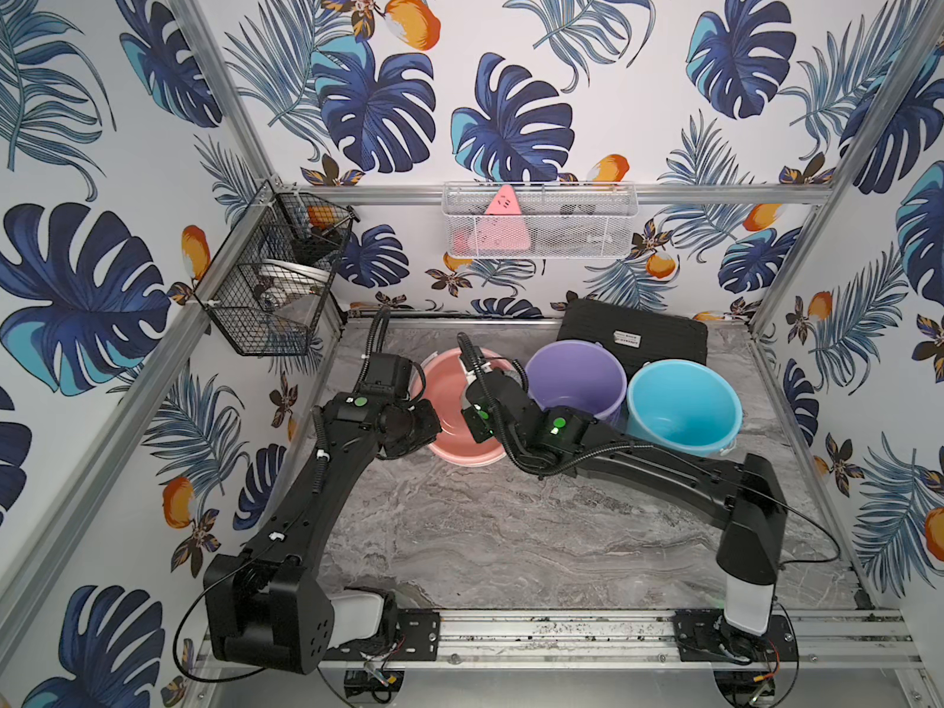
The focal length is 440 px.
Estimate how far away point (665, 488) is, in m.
0.49
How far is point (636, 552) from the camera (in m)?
0.86
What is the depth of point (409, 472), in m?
0.96
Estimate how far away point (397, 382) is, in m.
0.65
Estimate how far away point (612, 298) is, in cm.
121.3
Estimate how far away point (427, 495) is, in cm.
92.5
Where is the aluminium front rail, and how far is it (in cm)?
(469, 640), 76.7 cm
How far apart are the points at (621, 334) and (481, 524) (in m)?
0.57
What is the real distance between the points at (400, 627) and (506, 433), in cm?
45.2
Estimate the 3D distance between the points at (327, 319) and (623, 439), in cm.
97.7
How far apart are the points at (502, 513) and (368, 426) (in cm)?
44.7
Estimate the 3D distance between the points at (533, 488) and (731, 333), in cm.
72.0
